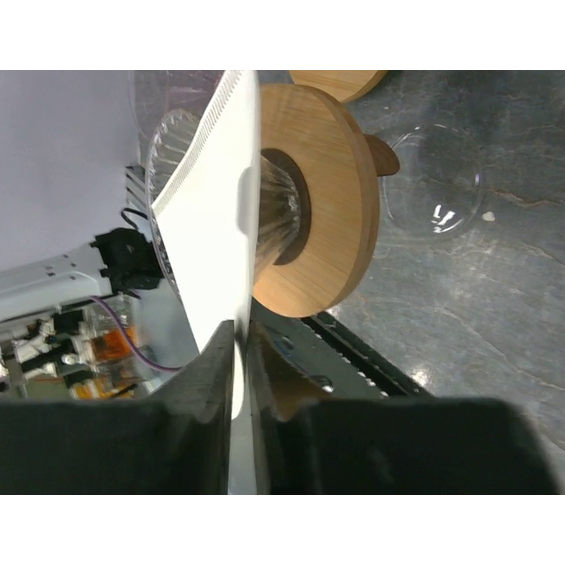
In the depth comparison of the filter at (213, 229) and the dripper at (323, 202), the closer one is the filter.
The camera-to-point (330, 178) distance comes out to 0.17 meters.
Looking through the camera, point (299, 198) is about 0.18 meters away.
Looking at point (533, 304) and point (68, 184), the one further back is point (68, 184).
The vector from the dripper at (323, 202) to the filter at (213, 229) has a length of 0.06 meters.
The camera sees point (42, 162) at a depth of 0.67 meters.
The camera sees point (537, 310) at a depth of 0.25 meters.
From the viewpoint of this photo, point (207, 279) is 0.16 meters away.
